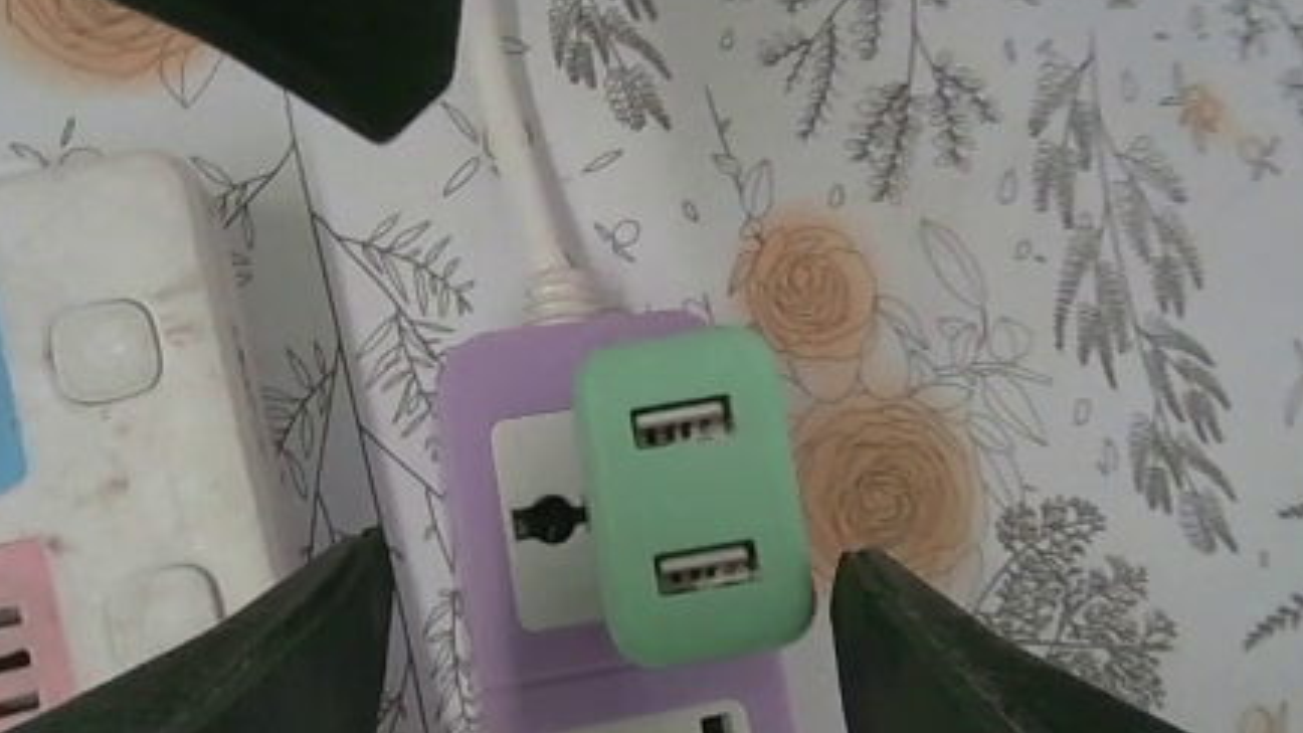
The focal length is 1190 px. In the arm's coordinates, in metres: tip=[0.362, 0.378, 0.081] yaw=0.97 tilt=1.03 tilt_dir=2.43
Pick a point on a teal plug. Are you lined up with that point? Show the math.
Teal plug: at (695, 511)
Where the gripper would land, going straight down: (610, 569)
Error right in the image ≈ 0.009 m
Error up in the image ≈ 0.007 m
Image right, in the arm's axes = (cos(yaw), sin(yaw)) = (cos(0.97), sin(0.97)) = (0.565, 0.825)
Image up, in the arm's axes = (-sin(yaw), cos(yaw)) = (-0.825, 0.565)
Move = error right × image right + error up × image up = 0.009 × (0.565, 0.825) + 0.007 × (-0.825, 0.565) = (-0.001, 0.011) m
New position = tip + move = (0.362, 0.378) + (-0.001, 0.011) = (0.361, 0.389) m
Distance to move = √((-0.001)² + 0.011²) = 0.011 m
Lined up (within 0.02 m)? 0.011 < 0.02, so yes
